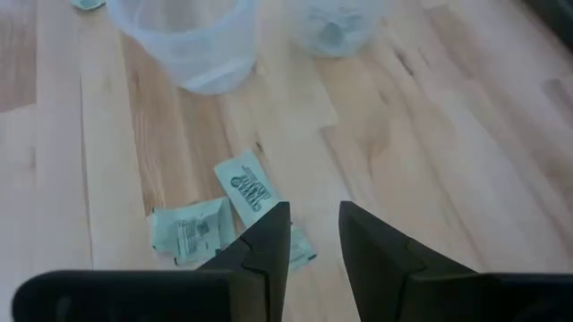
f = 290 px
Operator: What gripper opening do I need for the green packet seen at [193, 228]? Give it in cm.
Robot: 4.2 cm
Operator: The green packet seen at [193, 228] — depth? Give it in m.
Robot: 0.214 m
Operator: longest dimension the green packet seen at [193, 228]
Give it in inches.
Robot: 2.4 in
